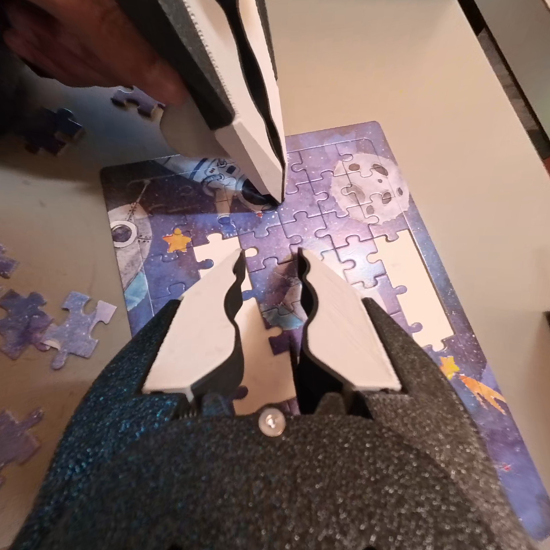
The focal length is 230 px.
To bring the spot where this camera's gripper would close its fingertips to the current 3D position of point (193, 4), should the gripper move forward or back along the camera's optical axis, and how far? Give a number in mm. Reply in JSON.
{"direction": "back", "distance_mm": 73}

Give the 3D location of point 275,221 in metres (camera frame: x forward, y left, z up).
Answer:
(0.164, -0.001, 0.038)

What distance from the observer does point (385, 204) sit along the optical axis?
0.177 m

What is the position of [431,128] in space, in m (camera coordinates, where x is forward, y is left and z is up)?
(0.199, -0.135, 0.126)

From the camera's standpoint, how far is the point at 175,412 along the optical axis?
5.7cm

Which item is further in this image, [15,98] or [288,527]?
[15,98]

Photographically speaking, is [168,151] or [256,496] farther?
[168,151]

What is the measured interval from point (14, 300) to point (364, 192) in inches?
9.33

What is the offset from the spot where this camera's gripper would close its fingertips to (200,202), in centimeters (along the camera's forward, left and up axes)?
(0.8, 5.1, 3.5)

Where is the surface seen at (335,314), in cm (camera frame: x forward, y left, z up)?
(8.6, -2.3, -1.5)

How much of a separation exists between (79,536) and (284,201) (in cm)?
16.7

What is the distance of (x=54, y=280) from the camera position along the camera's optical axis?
0.139 m

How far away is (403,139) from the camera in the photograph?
0.193 metres

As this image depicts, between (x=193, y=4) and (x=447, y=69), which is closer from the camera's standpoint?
(x=193, y=4)

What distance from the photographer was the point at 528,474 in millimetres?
146

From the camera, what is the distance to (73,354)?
0.132m

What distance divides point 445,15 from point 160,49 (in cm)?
31.9

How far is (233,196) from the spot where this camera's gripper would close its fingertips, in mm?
51

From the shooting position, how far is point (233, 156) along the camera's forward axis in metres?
0.120

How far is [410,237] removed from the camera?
0.570ft

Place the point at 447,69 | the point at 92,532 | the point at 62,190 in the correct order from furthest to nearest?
the point at 447,69 > the point at 62,190 > the point at 92,532

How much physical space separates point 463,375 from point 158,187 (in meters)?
0.243

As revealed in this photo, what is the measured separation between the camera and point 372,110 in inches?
7.70

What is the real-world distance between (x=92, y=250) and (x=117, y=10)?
0.116 meters

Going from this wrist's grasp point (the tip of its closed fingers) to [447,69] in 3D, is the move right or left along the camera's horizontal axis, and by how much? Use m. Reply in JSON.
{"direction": "right", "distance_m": 0.163}

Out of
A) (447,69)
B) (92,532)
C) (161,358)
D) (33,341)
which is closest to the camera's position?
(92,532)

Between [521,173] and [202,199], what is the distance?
269 millimetres
